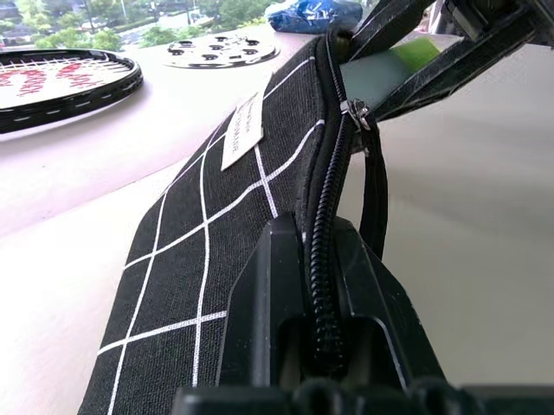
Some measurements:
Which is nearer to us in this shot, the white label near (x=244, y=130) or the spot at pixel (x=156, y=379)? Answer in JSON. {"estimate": "spot at pixel (x=156, y=379)"}
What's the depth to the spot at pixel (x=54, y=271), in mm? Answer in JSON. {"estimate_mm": 165}
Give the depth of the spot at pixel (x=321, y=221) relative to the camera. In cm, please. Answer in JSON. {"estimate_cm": 7.6}
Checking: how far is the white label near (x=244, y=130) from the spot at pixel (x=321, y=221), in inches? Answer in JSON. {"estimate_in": 3.5}
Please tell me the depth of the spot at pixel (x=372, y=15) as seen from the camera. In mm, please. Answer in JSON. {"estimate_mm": 144}
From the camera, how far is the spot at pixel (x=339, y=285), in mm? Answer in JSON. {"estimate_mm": 67}
